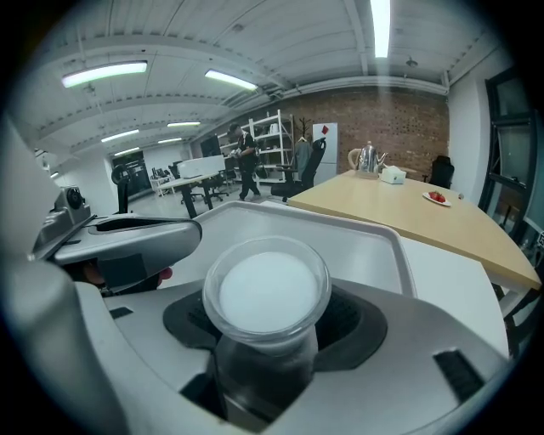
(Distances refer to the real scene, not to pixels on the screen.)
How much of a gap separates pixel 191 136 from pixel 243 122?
11.166 feet

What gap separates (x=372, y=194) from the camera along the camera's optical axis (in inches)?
17.27

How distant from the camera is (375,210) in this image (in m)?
0.317

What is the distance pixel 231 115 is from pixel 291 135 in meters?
2.695

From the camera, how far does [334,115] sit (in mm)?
2431

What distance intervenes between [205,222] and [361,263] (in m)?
0.312

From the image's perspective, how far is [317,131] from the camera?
235.7 cm

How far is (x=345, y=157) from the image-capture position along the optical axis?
8.948 feet

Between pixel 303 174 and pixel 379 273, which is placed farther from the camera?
pixel 303 174

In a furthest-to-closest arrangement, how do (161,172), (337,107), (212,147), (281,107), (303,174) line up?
(161,172) → (212,147) → (281,107) → (337,107) → (303,174)

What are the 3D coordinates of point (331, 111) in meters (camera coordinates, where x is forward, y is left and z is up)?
(2.435, -1.416, 2.447)

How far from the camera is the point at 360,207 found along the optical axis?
33.6 cm

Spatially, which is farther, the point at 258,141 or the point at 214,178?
the point at 258,141

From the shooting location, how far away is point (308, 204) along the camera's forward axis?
0.386 metres

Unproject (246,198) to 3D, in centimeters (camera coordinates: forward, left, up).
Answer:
(294.1, 57.7, 36.3)

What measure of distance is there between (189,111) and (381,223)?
5514 millimetres

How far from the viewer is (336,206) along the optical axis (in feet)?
1.153
